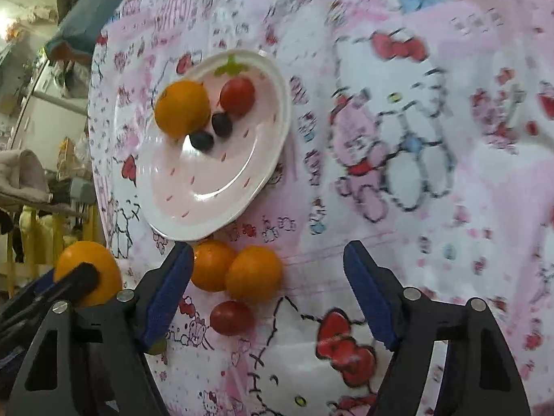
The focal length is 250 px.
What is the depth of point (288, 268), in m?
0.170
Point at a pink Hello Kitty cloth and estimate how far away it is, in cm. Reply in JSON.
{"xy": [436, 45], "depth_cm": 13.1}
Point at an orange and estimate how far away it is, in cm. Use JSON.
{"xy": [254, 275], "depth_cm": 15.5}
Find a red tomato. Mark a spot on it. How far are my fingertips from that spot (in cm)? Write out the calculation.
Where the fingertips would meet: pixel (270, 249), depth ≈ 12.9 cm
Red tomato: pixel (237, 94), depth ≈ 21.7 cm
Ahead = object depth - fingertip depth = 21.7 - 12.9 = 8.8 cm
Right of the fingertips ≈ -3.0 cm
Down from the fingertips ≈ -11.5 cm
Distance = √(ahead² + right² + down²) = √(8.8² + (-3.0)² + (-11.5)²) = 14.8 cm
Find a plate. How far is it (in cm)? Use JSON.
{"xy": [192, 193], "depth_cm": 24.4}
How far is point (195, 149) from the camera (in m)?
0.260
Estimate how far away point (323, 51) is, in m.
0.193
